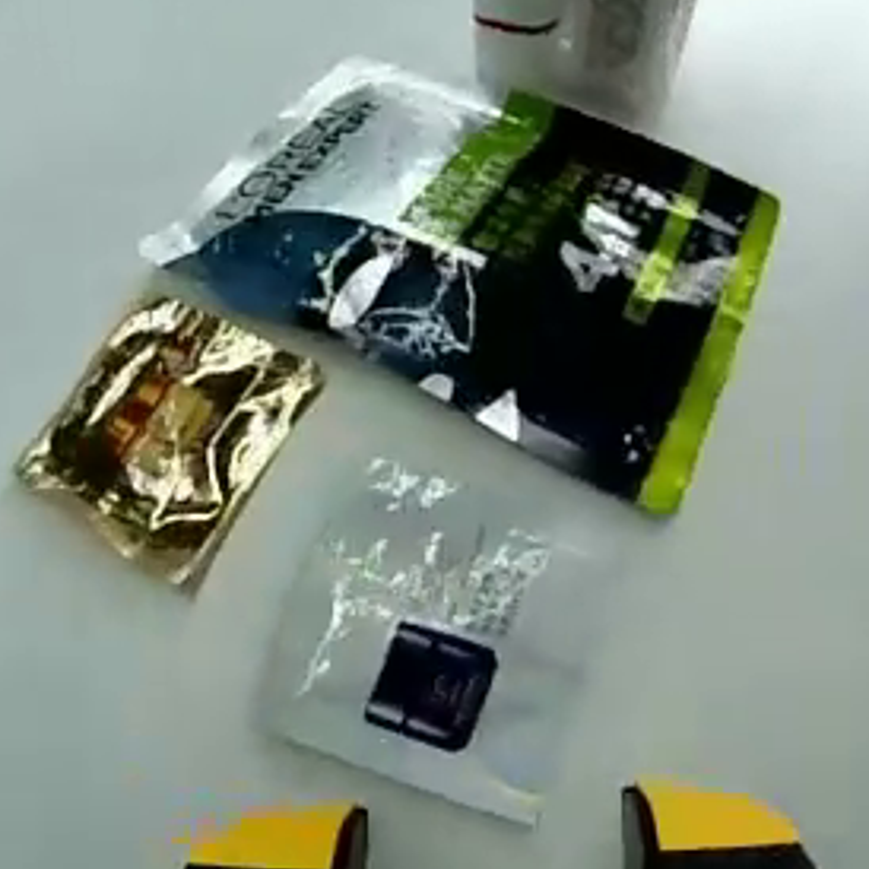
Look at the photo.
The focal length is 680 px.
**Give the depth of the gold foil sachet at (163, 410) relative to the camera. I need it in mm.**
Looks like 155 mm.

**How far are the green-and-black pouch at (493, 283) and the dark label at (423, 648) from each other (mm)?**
Looks like 92 mm.

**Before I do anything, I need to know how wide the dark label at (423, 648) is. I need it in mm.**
My estimate is 22 mm.

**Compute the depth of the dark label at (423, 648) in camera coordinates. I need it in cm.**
It's 13.5 cm away.

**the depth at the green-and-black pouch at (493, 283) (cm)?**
16.7 cm.

